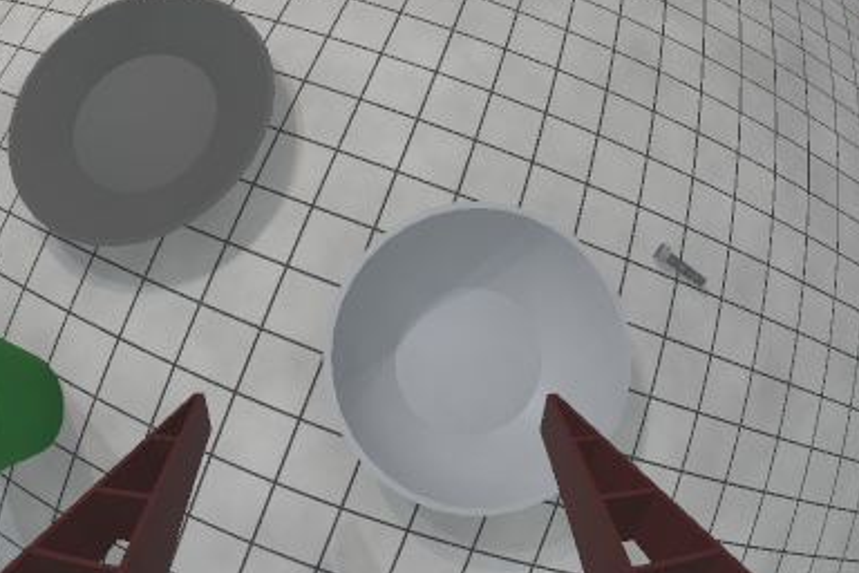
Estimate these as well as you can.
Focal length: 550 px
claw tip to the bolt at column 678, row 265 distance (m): 0.179
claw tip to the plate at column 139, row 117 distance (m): 0.194
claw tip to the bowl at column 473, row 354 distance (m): 0.084
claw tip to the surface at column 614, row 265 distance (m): 0.154
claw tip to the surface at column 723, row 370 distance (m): 0.196
